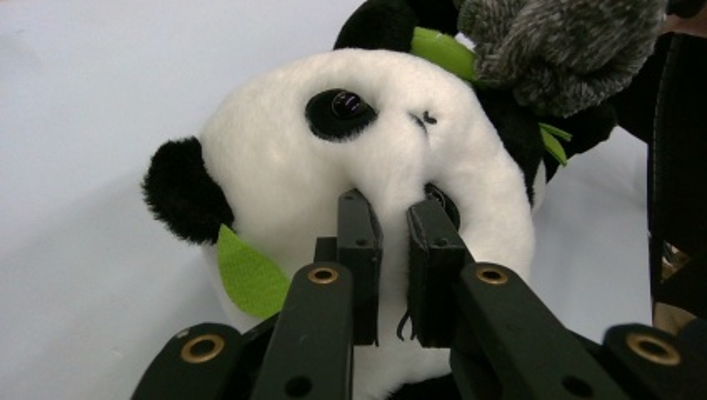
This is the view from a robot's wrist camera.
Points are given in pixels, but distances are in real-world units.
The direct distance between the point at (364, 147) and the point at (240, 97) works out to 2 in.
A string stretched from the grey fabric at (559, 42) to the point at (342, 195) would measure 4 in.
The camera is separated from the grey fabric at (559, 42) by 5 in.
